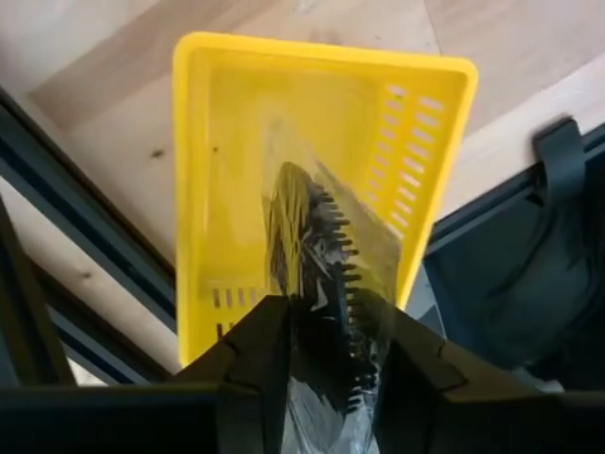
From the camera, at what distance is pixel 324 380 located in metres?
0.08

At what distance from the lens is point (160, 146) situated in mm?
208

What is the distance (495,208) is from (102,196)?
25.1cm

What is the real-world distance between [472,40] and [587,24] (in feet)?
0.23

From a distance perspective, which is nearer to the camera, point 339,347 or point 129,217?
point 339,347

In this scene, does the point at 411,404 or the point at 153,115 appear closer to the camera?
the point at 411,404

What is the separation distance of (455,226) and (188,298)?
189 mm

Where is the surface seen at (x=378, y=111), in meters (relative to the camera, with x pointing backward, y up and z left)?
(-0.218, 0.061, -0.040)

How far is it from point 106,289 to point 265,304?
0.19 metres

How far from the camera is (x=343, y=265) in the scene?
0.08 meters

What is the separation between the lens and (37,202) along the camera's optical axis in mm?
192

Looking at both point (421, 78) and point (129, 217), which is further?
point (129, 217)

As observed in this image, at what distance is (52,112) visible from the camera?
0.19 m

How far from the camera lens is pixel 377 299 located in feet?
0.25

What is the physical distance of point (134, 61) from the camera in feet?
0.61

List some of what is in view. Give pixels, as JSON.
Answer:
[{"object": "dark grey round disc", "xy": [308, 252]}]

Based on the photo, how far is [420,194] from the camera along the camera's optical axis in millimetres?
199

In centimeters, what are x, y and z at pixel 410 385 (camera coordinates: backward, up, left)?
(-6.9, -2.6, -1.8)
